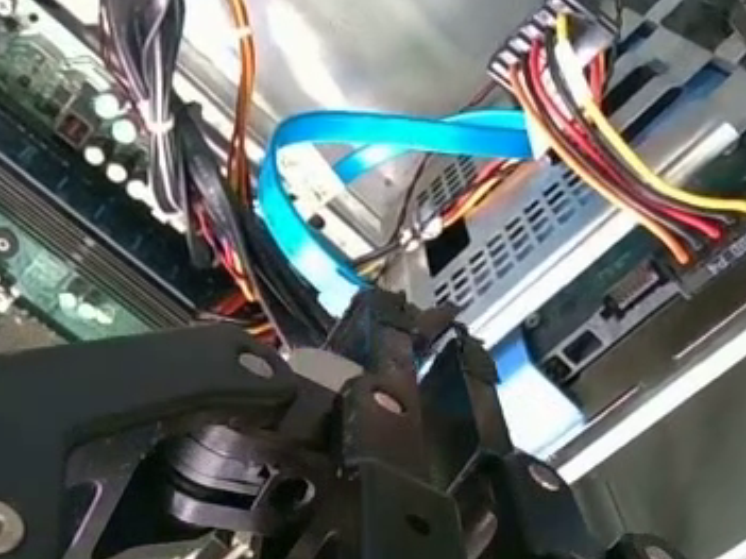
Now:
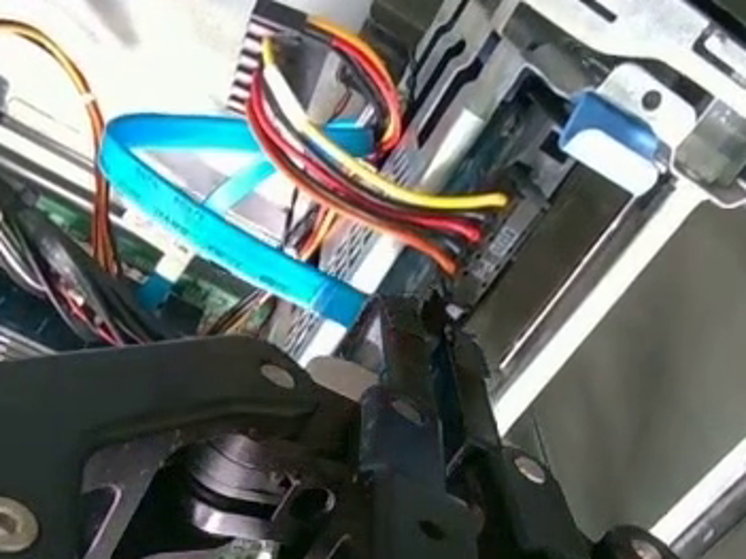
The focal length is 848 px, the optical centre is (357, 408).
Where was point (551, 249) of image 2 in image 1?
out of view
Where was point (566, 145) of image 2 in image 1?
out of view
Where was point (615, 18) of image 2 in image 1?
out of view
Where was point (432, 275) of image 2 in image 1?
[647, 262]
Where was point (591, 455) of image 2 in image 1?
[653, 463]
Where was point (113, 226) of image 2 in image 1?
[247, 159]
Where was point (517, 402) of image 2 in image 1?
[683, 392]
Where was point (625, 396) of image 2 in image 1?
[694, 415]
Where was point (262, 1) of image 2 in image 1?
out of view
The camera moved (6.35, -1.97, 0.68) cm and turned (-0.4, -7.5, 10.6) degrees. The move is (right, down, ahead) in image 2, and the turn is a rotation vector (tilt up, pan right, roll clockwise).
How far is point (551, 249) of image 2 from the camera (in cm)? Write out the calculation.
Same point in image 1: out of view, so can't triangulate
Depth ≈ 15.7 cm
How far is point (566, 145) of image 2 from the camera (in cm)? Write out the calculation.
Same point in image 1: out of view, so can't triangulate
Depth ≈ 13.8 cm
